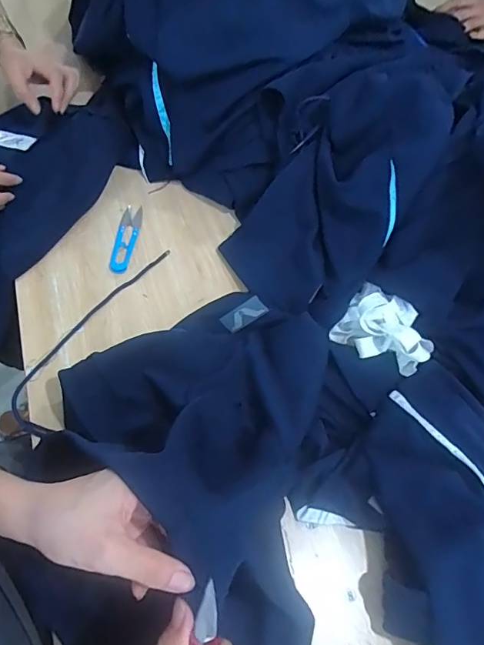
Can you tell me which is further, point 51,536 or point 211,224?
point 211,224

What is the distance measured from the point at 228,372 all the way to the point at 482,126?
1.206 ft

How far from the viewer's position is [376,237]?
57.4 centimetres

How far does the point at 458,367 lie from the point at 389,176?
0.241m

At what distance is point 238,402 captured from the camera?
485 millimetres

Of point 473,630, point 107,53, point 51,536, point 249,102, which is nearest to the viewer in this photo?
point 51,536

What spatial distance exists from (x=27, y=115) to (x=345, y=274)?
50.9 centimetres

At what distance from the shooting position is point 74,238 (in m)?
0.600

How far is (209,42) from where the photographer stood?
2.080ft

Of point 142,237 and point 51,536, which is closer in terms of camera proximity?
point 51,536

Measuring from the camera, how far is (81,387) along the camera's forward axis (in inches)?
18.47

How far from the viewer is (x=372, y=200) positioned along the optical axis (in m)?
0.567

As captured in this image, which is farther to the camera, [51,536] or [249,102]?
[249,102]

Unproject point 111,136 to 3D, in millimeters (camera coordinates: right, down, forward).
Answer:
(-201, -280, 656)

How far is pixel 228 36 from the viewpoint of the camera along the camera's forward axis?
638 millimetres

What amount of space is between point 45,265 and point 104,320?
0.110m

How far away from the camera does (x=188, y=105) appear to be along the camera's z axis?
63.3cm

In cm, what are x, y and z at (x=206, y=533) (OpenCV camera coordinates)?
(-2.5, 12.9, 28.4)

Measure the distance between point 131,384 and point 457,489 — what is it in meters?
0.334

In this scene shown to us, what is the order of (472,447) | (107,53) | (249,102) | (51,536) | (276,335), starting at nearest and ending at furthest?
(51,536), (472,447), (276,335), (249,102), (107,53)

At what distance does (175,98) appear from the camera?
620 mm

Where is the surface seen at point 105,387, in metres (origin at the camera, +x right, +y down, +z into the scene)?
(-0.151, 0.069, 0.476)

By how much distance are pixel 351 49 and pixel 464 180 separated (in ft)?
0.906
